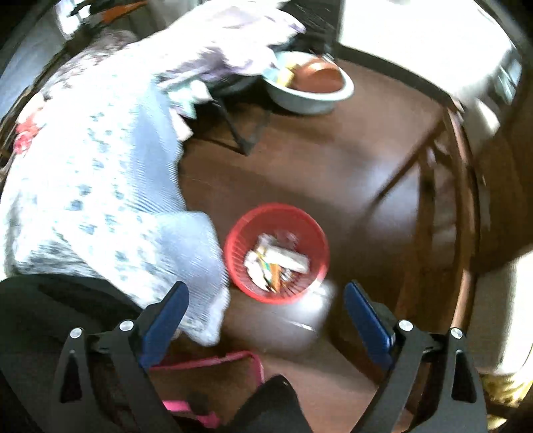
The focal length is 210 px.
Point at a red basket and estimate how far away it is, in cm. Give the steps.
Location: (269, 218)
Edge pixels: (234, 282), (317, 224)
Span in the image = sqrt((317 - 234)**2 + (282 - 224)**2) = 101 px
True span ~ 21.1 cm
Depth = focal length * true span / span in the image = 210 * 21.1 / 101 = 43.9 cm
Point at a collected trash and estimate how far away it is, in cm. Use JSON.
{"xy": [272, 263], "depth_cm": 47.3}
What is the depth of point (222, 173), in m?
0.695
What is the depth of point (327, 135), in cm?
73.3
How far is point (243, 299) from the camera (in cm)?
55.9
